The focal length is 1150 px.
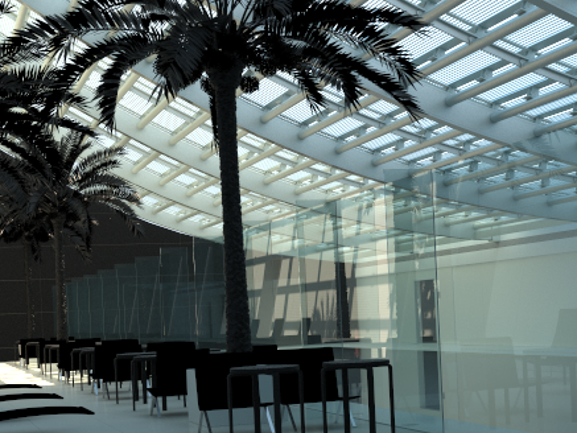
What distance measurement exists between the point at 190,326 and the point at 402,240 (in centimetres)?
1135

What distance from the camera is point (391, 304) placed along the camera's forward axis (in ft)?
36.5

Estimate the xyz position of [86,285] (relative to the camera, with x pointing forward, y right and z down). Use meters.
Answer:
(32.83, -5.69, 1.99)

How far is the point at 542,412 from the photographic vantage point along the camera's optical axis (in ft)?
30.6

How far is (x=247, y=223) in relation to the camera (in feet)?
54.8

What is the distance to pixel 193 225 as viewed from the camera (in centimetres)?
4469

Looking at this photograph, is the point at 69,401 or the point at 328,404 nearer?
the point at 328,404

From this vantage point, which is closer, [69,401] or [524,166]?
[524,166]

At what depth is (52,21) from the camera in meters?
13.8

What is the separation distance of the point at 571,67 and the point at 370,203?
736cm

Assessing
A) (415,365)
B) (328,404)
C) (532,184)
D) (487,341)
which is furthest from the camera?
(328,404)

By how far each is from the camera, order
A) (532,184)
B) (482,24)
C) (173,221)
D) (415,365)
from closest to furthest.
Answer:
(532,184) → (415,365) → (482,24) → (173,221)

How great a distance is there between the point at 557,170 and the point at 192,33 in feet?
17.0

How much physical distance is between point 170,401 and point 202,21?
22.6 feet

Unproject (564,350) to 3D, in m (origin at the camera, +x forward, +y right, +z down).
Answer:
(9.00, 2.19, 1.06)

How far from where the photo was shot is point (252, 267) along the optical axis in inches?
655

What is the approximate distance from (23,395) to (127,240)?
30892 millimetres

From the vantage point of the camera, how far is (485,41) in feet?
58.9

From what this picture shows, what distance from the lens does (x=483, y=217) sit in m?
10.3

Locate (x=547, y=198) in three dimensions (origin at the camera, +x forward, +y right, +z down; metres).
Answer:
(9.25, 2.09, -0.14)

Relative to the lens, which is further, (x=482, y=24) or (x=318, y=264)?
(x=482, y=24)

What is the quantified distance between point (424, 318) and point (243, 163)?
67.6ft

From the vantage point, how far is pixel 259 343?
1656 centimetres
